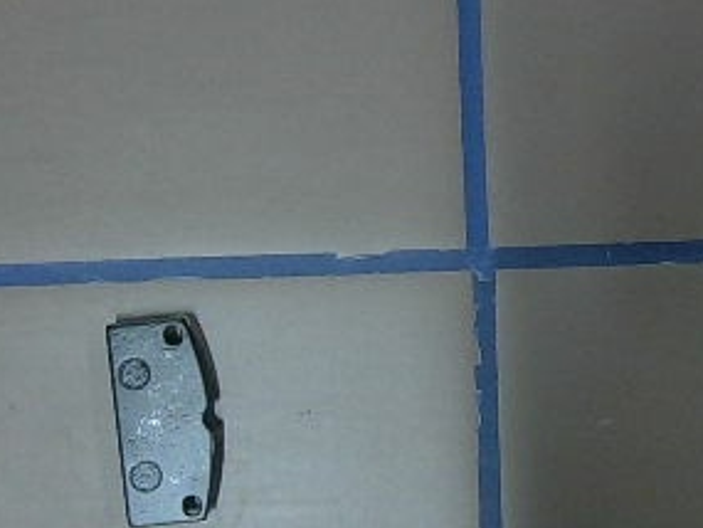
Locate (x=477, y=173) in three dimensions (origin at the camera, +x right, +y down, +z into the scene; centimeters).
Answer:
(5.5, -3.9, 49.7)

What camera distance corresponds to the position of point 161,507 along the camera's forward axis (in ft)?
1.660

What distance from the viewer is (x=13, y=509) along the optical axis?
1.711 ft

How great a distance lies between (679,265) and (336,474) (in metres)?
0.177

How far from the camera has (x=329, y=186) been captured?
0.503 metres

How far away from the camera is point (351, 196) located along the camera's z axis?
0.503 meters

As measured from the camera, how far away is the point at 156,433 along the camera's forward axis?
50.5 centimetres

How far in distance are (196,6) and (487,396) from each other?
21.1 centimetres

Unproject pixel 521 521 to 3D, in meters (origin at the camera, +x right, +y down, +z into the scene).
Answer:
(0.075, 0.115, 0.500)

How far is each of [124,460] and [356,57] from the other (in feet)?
0.660

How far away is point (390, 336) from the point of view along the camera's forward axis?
503 millimetres

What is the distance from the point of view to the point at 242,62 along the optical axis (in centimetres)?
50.5

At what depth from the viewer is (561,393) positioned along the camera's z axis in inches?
19.56

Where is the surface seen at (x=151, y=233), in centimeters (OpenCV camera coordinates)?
(-8.7, -1.3, 51.1)

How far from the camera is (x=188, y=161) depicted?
0.509m

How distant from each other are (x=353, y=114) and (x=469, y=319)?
10.3cm

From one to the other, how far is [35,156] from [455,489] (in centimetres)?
23.4

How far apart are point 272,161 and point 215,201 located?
0.099 ft
